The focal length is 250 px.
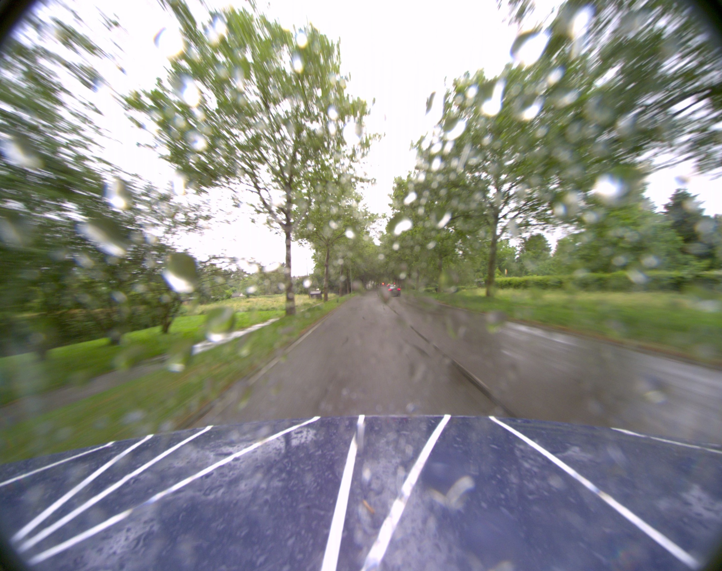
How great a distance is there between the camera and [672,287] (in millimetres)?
19822

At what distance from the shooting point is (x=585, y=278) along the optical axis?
2652cm

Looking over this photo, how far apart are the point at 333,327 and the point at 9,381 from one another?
11945 mm

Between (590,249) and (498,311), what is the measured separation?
87.1ft

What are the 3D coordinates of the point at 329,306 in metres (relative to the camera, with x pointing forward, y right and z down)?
(19.89, -2.54, 1.43)

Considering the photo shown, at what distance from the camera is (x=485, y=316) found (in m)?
11.9

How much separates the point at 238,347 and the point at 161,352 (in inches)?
354

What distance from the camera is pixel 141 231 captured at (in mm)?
10066

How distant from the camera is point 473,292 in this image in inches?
1701

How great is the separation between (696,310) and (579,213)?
346 inches

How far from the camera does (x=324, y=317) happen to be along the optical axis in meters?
13.5

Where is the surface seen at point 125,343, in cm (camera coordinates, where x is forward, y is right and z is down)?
(1551, -1451, 335)

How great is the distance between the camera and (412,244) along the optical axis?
2814cm

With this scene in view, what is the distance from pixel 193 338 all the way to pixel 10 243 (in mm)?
11682

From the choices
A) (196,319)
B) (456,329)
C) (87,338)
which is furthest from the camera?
(196,319)

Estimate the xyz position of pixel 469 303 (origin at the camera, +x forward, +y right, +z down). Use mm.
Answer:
(14912, 6310, 868)

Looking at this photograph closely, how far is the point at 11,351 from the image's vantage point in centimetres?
1399

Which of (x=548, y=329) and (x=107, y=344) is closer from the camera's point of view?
(x=548, y=329)

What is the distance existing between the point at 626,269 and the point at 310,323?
33367 millimetres

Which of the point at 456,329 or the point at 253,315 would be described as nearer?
the point at 456,329

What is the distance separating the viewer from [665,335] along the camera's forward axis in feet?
20.6

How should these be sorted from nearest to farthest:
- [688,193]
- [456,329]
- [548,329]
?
[548,329] → [456,329] → [688,193]

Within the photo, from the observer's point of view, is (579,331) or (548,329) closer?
(579,331)
